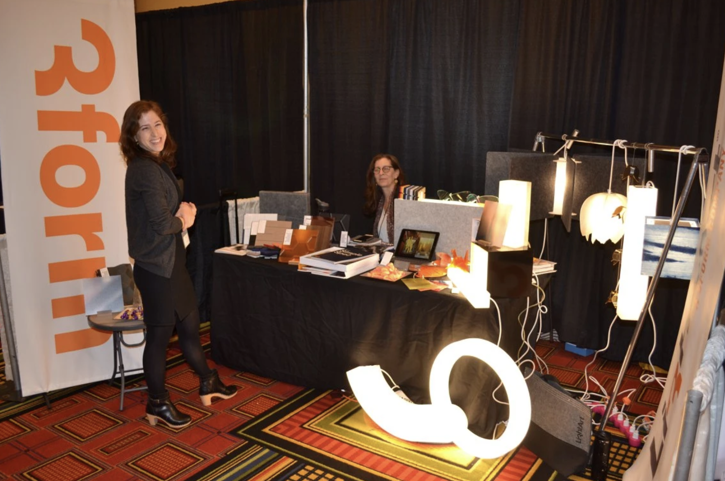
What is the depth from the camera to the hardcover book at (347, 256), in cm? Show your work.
Edges: (314, 257), (366, 247)
Real size parallel to the image plane ≈ 27.8 cm
Size in pixels = √((366 - 314)² + (257 - 247)²) = 53 px
Focal length ≈ 610 px
Depth = focal length × real size / size in pixels = 610 × 27.8 / 53 = 320.0 cm
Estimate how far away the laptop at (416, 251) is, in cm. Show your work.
Edges: (393, 252), (435, 252)
Real size parallel to the image plane ≈ 21.4 cm
Size in pixels = 435 - 393 = 42 px
Depth = focal length × real size / size in pixels = 610 × 21.4 / 42 = 310.8 cm
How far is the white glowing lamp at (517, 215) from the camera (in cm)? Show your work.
Edges: (515, 180), (512, 248)
Real size parallel to the image plane ≈ 28.7 cm
Size in pixels = √((515 - 512)² + (248 - 180)²) = 68 px
Depth = focal length × real size / size in pixels = 610 × 28.7 / 68 = 257.5 cm
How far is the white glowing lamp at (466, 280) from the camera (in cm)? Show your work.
Edges: (448, 265), (488, 307)
Real size parallel to the image plane ≈ 23.7 cm
Size in pixels = √((488 - 448)² + (307 - 265)²) = 58 px
Depth = focal length × real size / size in pixels = 610 × 23.7 / 58 = 249.3 cm
